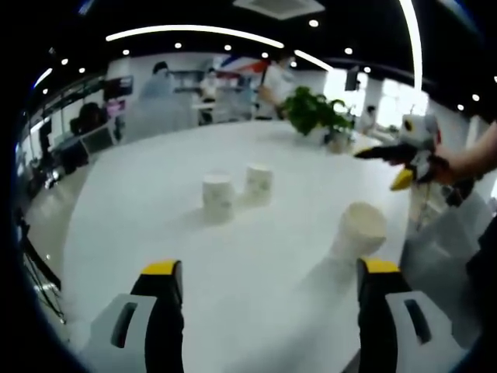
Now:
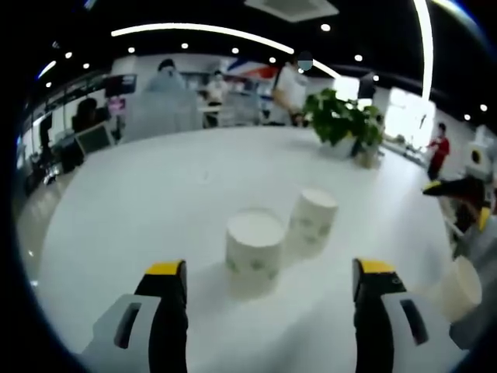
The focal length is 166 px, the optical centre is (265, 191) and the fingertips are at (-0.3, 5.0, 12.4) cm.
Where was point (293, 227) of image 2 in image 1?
[245, 186]
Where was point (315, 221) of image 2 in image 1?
[256, 179]
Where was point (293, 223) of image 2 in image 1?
[245, 183]
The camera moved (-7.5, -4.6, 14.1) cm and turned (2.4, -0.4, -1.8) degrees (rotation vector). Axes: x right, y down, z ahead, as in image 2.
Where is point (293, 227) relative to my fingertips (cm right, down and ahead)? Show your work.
Match in image 1: (245, 186)
Lens distortion: small
With the camera's turn undone = (245, 186) rotated by (-2.4, 0.4, 1.8) degrees = (246, 192)
Parallax in x = 246 - 293 = -47 px
Pixels from centre = 246 - 265 = -19 px
Depth = (focal length × move right - pixels from centre × move ahead) / parallax = (166 × (-7.5) - (-19) × 14.1) / (-47) = (-1245 - (-267.9)) / (-47) = -977.1 / (-47) = 20.8 cm
Right of the camera = (x - centre x) × depth / focal length = (293 - 265) × 20.8 / 166 = 3.5 cm
Down from the camera = (y - centre y) × depth / focal length = (227 - 191) × 20.8 / 166 = 4.5 cm
From the fingertips = (right, down, depth) - fingertips = (3.5, 4.5, 20.8) - (-0.3, 5.0, 12.4) = (3.8, -0.5, 8.4) cm
If I closed now, would that point be between the fingertips? no
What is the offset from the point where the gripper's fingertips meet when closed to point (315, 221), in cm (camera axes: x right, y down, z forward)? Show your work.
Match in image 1: (256, 179)
Lens distortion: small
With the camera's turn undone = (256, 179) rotated by (-2.4, 0.4, 1.8) degrees = (257, 186)
Parallax in x = 257 - 315 = -58 px
Pixels from centre = 257 - 265 = -8 px
Depth = (focal length × move right - pixels from centre × move ahead) / parallax = (166 × (-7.5) - (-8) × 14.1) / (-58) = (-1245 - (-112.8)) / (-58) = -1132.2 / (-58) = 19.5 cm
Right of the camera ≈ 6.1 cm
Down from the camera ≈ 3.8 cm
From the fingertips = (right, down, depth) - fingertips = (6.1, 3.8, 19.5) - (-0.3, 5.0, 12.4) = (6.4, -1.2, 7.1) cm
If I closed now, would that point be between the fingertips? no
